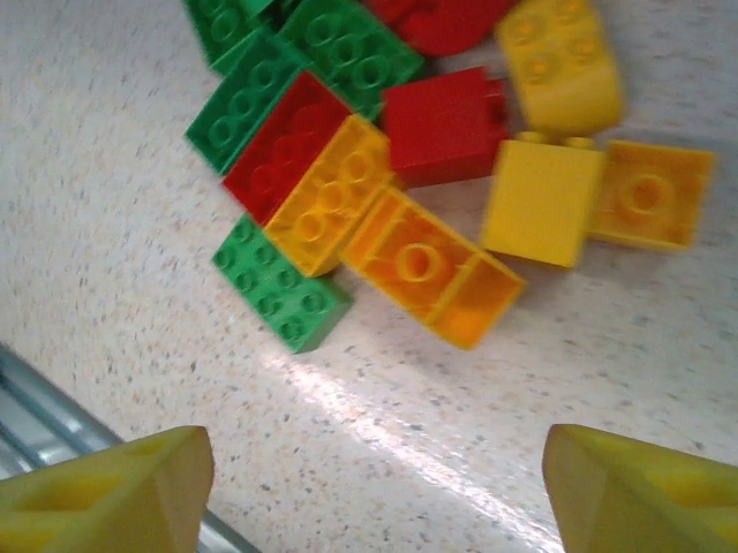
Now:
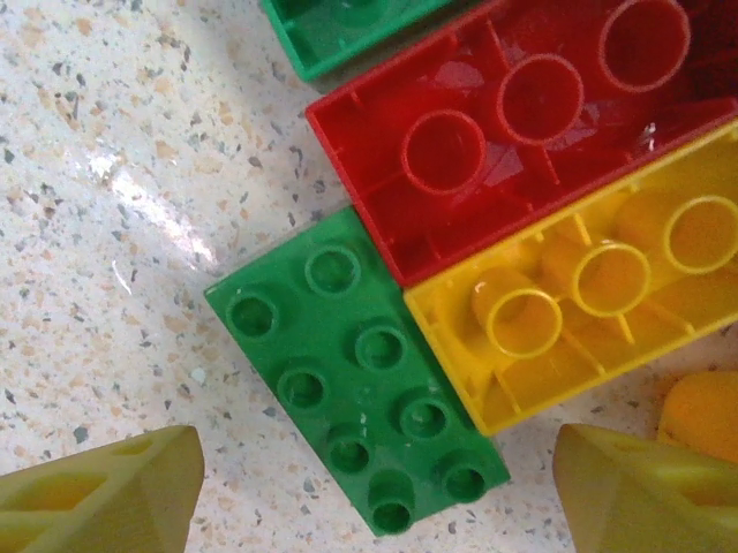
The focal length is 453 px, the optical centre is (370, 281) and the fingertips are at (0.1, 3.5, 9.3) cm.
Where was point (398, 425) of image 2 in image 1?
[283, 288]
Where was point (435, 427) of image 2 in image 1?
[294, 283]
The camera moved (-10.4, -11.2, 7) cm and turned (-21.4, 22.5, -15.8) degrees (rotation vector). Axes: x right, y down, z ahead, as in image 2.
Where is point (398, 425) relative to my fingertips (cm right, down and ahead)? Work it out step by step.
In image 1: (283, 288)
Lens distortion: small
With the camera's turn undone = (283, 288) rotated by (21.4, -22.5, 15.8) degrees = (83, 34)
Disparity in y = 34 − 425 = -391 px
Pixels from centre = 34 − 281 = -247 px
Depth = (focal length × move down − pixels from centre × move ahead) ÷ disparity = (453 × (-11.2) − (-247) × 7) ÷ (-391) = (-5073.6 − (-1729)) ÷ (-391) = -3344.6 ÷ (-391) = 8.6 cm
Right of the camera = (x − centre x) × depth ÷ focal length = (398 − 370) × 8.6 ÷ 453 = 0.5 cm
Down from the camera = (y − centre y) × depth ÷ focal length = (425 − 281) × 8.6 ÷ 453 = 2.7 cm
From the fingertips = (right, down, depth) − fingertips = (0.5, 2.7, 8.6) − (0.1, 3.5, 9.3) = (0.4, -0.8, -0.7) cm
Would the fingertips close on that exact spot? yes
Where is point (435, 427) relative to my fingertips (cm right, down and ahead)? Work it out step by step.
In image 1: (294, 283)
Lens distortion: small
With the camera's turn undone = (294, 283) rotated by (21.4, -22.5, 15.8) degrees = (100, 33)
Disparity in y = 33 − 427 = -394 px
Pixels from centre = 33 − 281 = -248 px
Depth = (focal length × move down − pixels from centre × move ahead) ÷ disparity = (453 × (-11.2) − (-248) × 7) ÷ (-394) = (-5073.6 − (-1736)) ÷ (-394) = -3337.6 ÷ (-394) = 8.5 cm
Right of the camera = (x − centre x) × depth ÷ focal length = (435 − 370) × 8.5 ÷ 453 = 1.2 cm
Down from the camera = (y − centre y) × depth ÷ focal length = (427 − 281) × 8.5 ÷ 453 = 2.7 cm
From the fingertips = (right, down, depth) − fingertips = (1.2, 2.7, 8.5) − (0.1, 3.5, 9.3) = (1.1, -0.8, -0.8) cm
Would the fingertips close on that exact spot? yes
